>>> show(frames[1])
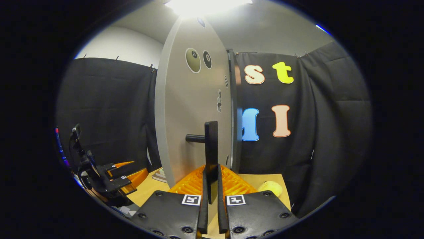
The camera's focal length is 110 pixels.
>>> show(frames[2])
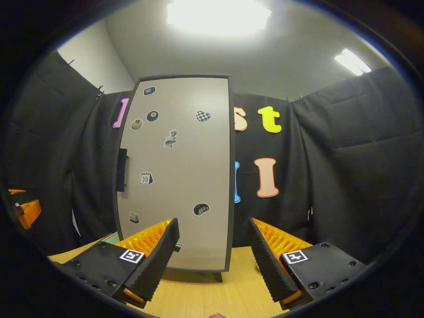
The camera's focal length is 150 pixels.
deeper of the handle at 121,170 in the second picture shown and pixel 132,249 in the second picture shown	handle at 121,170 in the second picture shown
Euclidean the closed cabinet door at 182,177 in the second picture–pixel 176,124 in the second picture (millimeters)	185
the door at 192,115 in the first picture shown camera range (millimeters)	151
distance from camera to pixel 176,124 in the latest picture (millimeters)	422
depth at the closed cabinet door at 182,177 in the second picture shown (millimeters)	393
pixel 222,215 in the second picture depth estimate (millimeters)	373
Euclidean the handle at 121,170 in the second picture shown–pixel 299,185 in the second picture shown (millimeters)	950
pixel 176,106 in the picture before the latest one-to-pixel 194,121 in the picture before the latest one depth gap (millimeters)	35
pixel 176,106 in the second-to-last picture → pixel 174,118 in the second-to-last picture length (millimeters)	17
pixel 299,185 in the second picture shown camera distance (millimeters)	776
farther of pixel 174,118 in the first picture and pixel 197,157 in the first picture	pixel 197,157 in the first picture
